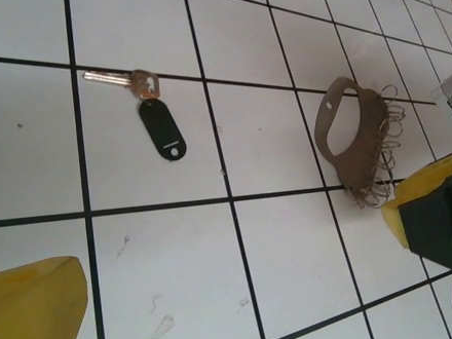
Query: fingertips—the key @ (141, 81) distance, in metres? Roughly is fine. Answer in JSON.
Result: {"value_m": 0.23}
